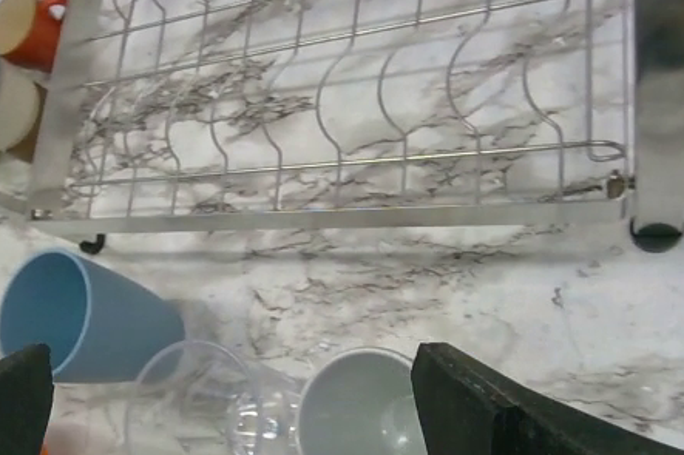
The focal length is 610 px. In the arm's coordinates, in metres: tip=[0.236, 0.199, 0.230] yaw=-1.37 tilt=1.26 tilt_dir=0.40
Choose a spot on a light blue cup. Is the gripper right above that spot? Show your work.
Light blue cup: at (105, 324)
Going straight down, the gripper lands at: (447, 422)
Offset right in the image ≈ -0.162 m
Offset up in the image ≈ 0.055 m
Image right, in the arm's axes = (cos(yaw), sin(yaw)) = (cos(-1.37), sin(-1.37)) = (0.199, -0.980)
Image up, in the arm's axes = (-sin(yaw), cos(yaw)) = (0.980, 0.199)
Move = offset right * image right + offset up * image up = -0.162 * (0.199, -0.980) + 0.055 * (0.980, 0.199) = (0.022, 0.170) m
New position = tip + move = (0.236, 0.199) + (0.022, 0.170) = (0.258, 0.369) m
Distance to move = sqrt(0.022^2 + 0.170^2) = 0.171 m
Lined up (within 0.02 m)? 0.171 >= 0.02, so no
